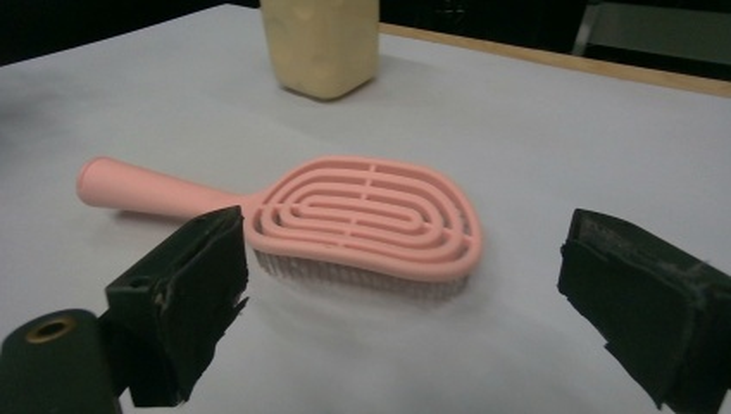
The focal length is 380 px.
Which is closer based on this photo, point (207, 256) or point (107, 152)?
point (207, 256)

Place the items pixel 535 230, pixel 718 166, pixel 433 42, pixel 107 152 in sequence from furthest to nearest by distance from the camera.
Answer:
pixel 433 42
pixel 107 152
pixel 718 166
pixel 535 230

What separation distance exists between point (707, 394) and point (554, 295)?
4.70 inches

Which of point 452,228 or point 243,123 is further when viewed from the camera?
point 243,123

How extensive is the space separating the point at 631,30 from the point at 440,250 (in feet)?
5.431

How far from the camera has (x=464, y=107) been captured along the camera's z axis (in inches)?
12.68

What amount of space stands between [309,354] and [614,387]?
123 millimetres

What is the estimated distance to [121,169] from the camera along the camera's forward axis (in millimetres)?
212

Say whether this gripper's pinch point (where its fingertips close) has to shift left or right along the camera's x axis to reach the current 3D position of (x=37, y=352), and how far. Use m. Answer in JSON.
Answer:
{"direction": "left", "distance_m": 0.055}

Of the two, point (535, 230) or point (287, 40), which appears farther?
point (287, 40)

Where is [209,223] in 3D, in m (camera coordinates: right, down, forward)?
(-0.034, 0.004, 0.081)

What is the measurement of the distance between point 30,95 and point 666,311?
0.520 metres

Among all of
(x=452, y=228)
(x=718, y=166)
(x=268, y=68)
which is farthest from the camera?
(x=268, y=68)

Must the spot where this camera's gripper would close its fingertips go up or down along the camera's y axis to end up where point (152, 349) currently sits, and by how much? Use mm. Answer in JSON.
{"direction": "down", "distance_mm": 17}

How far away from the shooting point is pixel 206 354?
73 millimetres

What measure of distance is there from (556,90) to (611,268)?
312mm

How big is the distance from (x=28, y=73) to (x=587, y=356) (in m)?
0.592

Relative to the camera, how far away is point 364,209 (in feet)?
0.597

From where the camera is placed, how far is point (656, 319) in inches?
2.66

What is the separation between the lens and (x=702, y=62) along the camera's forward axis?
4.476ft

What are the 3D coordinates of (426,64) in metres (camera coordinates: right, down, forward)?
(0.066, -0.151, 0.398)

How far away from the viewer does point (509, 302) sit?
17.6 cm

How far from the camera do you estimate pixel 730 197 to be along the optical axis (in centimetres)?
22.2

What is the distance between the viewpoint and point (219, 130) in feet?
1.019

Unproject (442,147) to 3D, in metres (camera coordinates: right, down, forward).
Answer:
(0.057, -0.043, 0.276)

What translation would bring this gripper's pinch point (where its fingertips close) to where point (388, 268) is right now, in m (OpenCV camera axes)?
(0.001, 0.019, 0.044)

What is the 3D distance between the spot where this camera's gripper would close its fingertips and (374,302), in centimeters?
7.8
